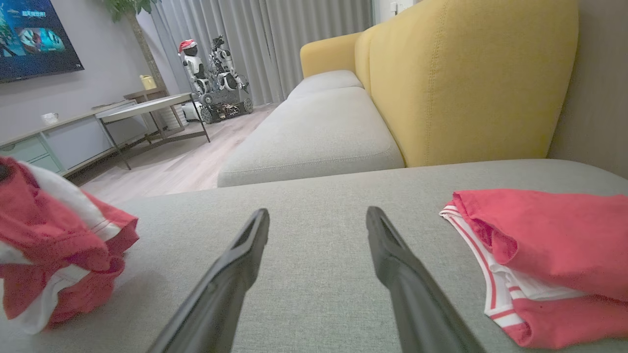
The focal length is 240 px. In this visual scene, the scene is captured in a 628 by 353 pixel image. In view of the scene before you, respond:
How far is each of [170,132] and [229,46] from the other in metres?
1.515

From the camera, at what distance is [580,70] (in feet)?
1.474

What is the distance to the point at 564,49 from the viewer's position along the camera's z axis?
1.417 ft

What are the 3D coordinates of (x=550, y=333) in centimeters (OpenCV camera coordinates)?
(17.9, 10.4, 17.4)

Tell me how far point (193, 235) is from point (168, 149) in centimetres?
246.2

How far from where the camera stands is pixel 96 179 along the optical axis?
79.30 inches

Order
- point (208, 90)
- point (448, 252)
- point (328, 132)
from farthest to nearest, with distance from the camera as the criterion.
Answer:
1. point (208, 90)
2. point (328, 132)
3. point (448, 252)

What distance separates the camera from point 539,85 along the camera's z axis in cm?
46.6

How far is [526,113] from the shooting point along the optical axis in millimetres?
498

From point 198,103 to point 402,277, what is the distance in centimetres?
385.1

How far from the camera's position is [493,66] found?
1.513 ft

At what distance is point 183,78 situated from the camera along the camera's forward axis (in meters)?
3.644

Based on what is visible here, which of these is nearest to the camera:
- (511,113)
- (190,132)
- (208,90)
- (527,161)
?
(527,161)

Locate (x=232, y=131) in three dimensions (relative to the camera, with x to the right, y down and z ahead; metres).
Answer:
(-0.887, -0.707, 2.604)

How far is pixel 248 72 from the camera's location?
3571 millimetres

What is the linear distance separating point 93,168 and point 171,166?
1.137 m

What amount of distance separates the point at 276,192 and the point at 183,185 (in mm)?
1341

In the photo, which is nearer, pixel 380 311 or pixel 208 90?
pixel 380 311

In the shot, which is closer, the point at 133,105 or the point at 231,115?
the point at 133,105

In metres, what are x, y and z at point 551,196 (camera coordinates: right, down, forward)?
(0.275, 0.000, 0.271)

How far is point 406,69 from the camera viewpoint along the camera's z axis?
612 mm

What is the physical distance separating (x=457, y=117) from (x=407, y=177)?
22.3 centimetres
